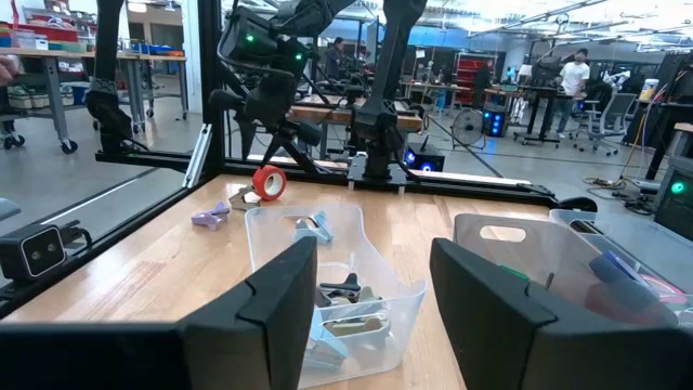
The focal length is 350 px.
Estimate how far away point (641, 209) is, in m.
3.22
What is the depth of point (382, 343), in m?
0.29
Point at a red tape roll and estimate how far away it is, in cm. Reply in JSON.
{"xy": [271, 177], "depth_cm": 67.1}
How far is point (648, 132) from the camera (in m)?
3.49
